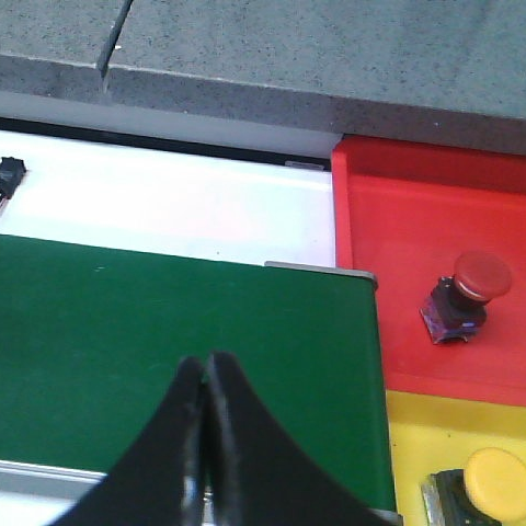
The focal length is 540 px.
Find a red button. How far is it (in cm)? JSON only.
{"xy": [481, 274], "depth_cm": 37.0}
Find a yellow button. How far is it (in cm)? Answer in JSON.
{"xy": [501, 484], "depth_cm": 28.7}
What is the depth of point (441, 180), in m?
0.520
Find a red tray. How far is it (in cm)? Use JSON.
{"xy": [418, 205], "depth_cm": 51.2}
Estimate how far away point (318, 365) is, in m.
0.334
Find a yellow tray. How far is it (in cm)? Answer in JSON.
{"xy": [437, 432], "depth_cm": 38.1}
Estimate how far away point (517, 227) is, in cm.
50.1
